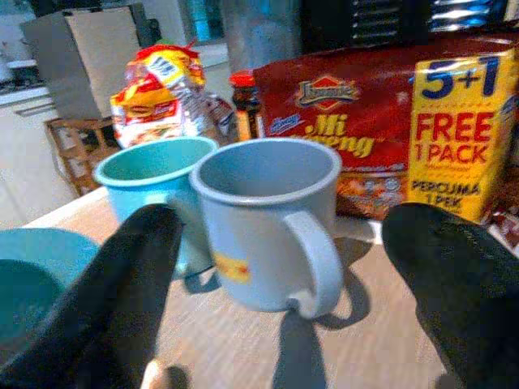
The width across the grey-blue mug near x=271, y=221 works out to 0.069 m.
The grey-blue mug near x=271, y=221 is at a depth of 0.152 m.
